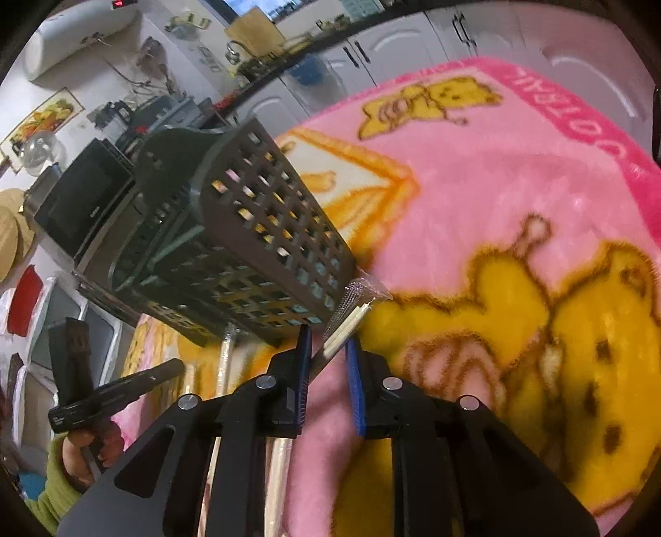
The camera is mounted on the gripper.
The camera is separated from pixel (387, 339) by 14 centimeters.
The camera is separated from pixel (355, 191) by 24 centimeters.
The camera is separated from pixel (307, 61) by 89 centimeters.
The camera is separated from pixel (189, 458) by 4 centimeters.
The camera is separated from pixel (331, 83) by 104 centimeters.
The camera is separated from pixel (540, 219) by 12 centimeters.
